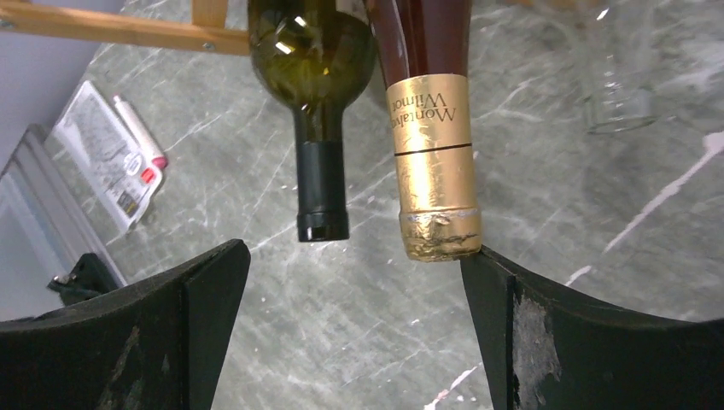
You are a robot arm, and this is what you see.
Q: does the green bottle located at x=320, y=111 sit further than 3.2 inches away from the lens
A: Yes
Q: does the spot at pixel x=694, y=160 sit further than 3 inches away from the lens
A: Yes
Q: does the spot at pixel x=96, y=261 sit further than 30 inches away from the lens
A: No
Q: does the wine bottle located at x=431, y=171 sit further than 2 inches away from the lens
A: Yes
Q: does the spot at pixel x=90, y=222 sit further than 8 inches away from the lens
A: Yes
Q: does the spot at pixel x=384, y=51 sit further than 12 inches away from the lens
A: No
